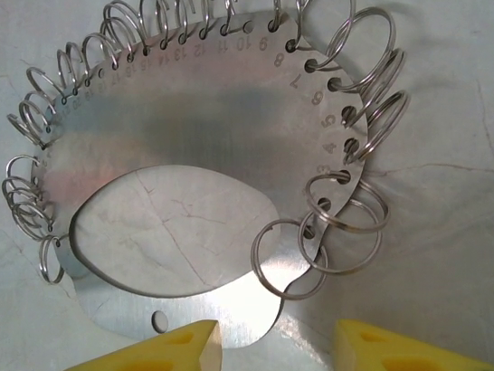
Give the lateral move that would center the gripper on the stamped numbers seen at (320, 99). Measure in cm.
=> 1.4 cm right
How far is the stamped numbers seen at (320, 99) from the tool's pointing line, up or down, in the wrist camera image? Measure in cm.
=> 5.3 cm up
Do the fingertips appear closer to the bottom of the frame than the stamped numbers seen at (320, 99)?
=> yes
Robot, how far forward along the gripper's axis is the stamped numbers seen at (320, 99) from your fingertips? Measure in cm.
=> 4.2 cm
